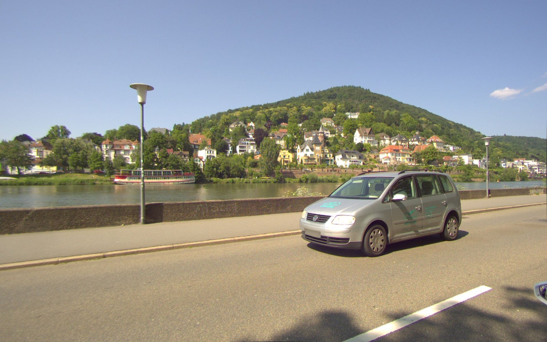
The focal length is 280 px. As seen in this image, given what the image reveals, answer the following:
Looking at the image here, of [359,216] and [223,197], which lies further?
[223,197]

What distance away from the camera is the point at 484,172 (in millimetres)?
19151

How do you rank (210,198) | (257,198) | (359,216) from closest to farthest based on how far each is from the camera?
(359,216) < (210,198) < (257,198)

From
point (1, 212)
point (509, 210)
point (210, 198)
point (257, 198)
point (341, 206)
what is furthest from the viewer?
point (509, 210)

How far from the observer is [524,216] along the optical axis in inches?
417

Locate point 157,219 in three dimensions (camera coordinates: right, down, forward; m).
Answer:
(-3.62, 1.37, 8.62)

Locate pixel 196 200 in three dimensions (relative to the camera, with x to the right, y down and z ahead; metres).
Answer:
(-2.62, 0.86, 9.23)

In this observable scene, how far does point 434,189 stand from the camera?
6605 millimetres

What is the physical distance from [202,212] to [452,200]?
7.20 m

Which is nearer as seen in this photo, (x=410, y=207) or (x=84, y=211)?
(x=410, y=207)

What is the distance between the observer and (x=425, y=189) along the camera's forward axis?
677cm

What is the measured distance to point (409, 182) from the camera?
619 cm

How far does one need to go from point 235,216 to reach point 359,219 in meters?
5.14

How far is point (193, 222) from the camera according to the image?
28.1 feet

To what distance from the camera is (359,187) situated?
7.37m

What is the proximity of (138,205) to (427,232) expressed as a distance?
7.68 metres

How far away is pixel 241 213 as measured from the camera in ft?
33.0

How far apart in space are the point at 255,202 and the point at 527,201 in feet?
52.7

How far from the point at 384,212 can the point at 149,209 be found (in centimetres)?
668

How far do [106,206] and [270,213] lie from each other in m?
5.27

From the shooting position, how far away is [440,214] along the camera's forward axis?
6.47 m

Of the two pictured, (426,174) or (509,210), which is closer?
(426,174)

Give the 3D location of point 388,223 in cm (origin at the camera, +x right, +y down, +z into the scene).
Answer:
(224, 96, 557)
